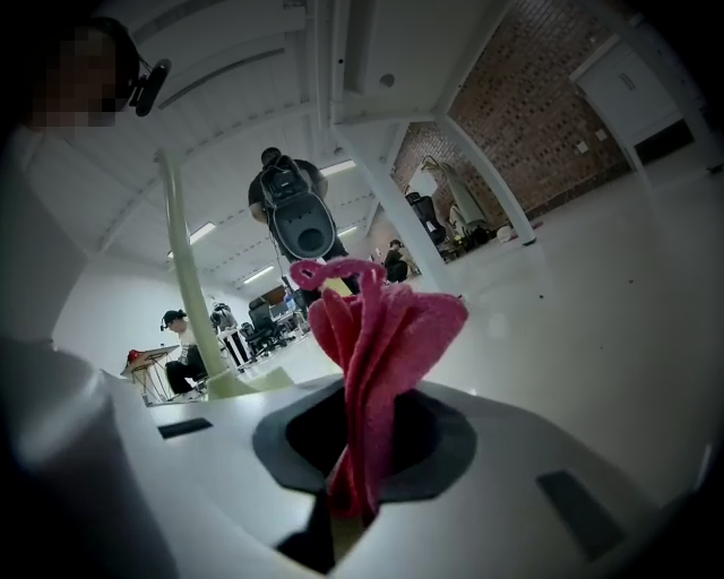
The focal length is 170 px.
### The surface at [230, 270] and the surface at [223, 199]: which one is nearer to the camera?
surface at [223, 199]

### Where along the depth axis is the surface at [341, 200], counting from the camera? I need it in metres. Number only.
4.66

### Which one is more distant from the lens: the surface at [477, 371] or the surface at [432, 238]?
surface at [432, 238]

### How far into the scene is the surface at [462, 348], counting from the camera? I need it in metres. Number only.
0.22

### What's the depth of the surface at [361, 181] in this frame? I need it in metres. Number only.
4.19

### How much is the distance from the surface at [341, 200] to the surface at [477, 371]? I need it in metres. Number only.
5.33

